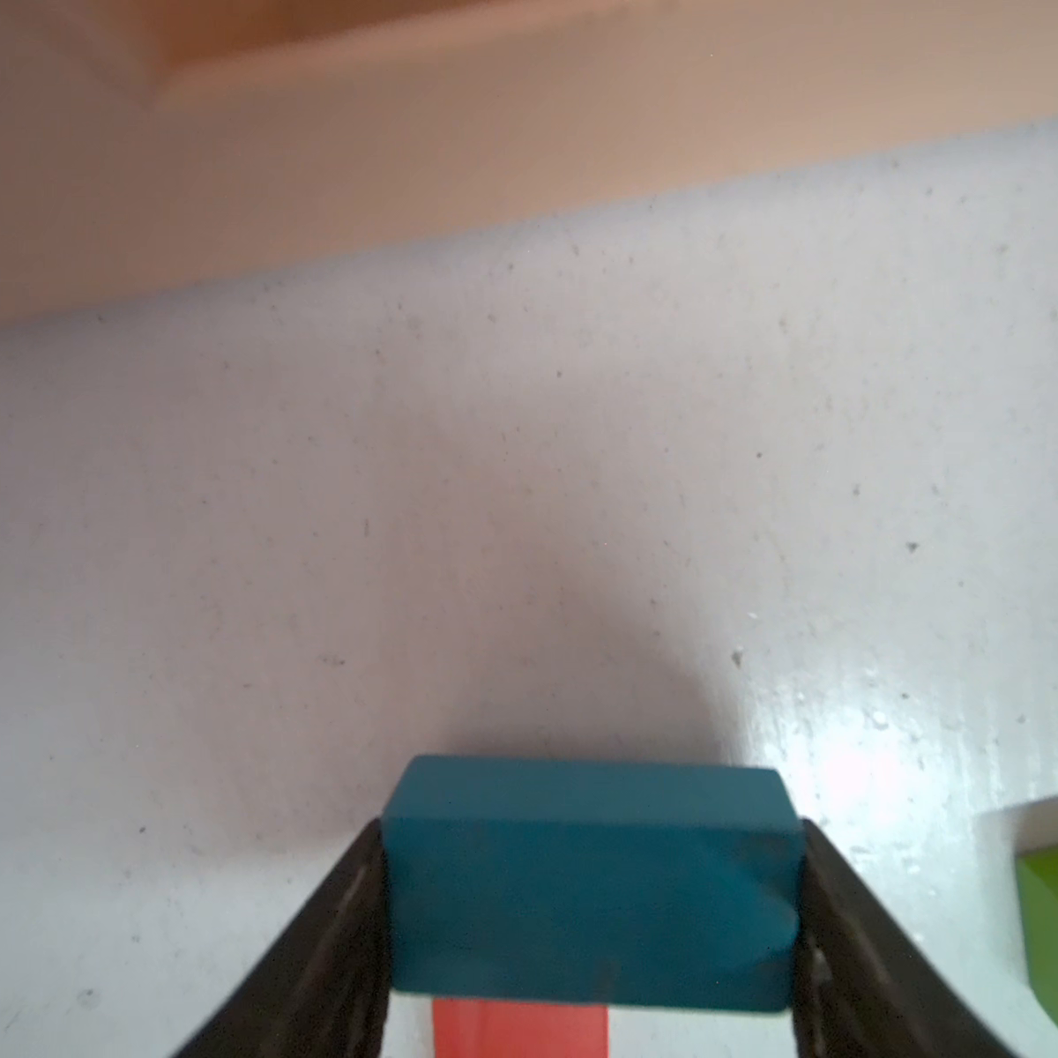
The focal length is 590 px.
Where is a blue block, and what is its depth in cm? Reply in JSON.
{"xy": [582, 883], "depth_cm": 8.0}
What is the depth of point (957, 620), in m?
0.103
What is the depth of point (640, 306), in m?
0.095
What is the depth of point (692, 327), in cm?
9.5
